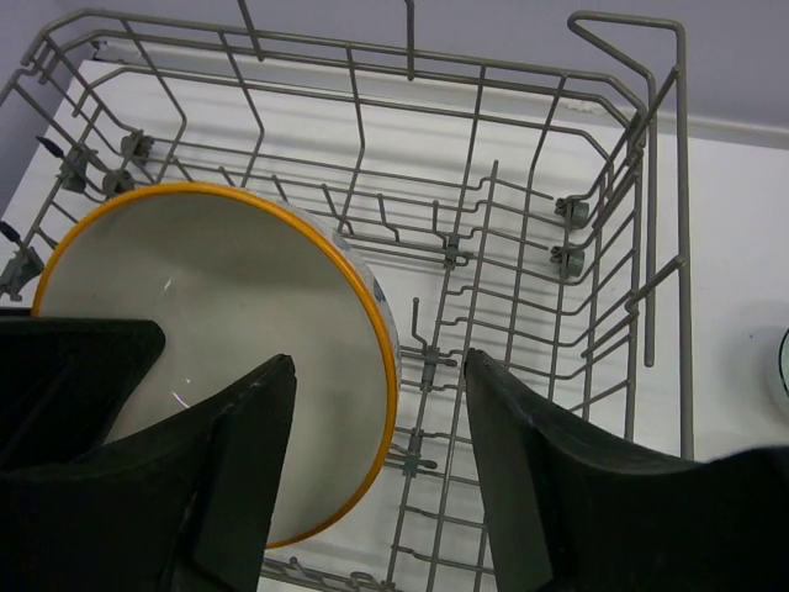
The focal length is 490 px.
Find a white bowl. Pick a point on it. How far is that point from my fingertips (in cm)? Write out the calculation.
Where the fingertips would meet: at (379, 362), depth ≈ 14.9 cm
White bowl: at (244, 280), depth ≈ 17.0 cm
Ahead = object depth - fingertip depth = 17.0 - 14.9 = 2.1 cm
Right of the fingertips ≈ -4.8 cm
Down from the fingertips ≈ -2.6 cm
Straight-line distance = √(ahead² + right² + down²) = √(2.1² + (-4.8)² + (-2.6)²) = 5.8 cm
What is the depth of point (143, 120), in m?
0.544
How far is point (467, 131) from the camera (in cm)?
52.4
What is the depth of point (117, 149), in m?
0.521
